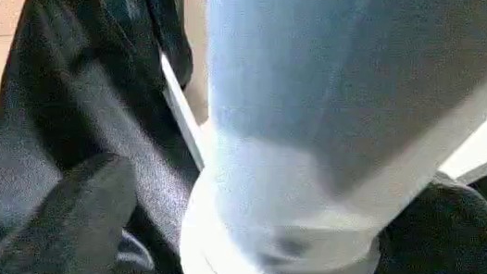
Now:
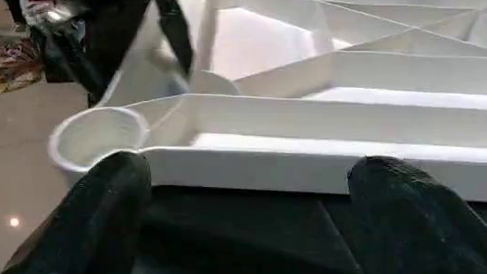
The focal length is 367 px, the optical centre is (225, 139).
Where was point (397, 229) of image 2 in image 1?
on the gripper
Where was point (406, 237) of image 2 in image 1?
on the gripper
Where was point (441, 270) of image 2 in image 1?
on the gripper
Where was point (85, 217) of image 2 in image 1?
on the gripper
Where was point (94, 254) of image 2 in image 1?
on the gripper
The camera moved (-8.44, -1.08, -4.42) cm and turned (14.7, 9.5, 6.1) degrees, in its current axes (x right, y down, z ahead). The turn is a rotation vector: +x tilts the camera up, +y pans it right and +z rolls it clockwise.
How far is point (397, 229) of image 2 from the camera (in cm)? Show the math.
Match in image 1: it moves with the camera, so can't triangulate
Depth by eye: about 8.0 cm
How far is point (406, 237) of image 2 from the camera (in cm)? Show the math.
Match in image 1: it moves with the camera, so can't triangulate
Depth by eye: about 7.8 cm
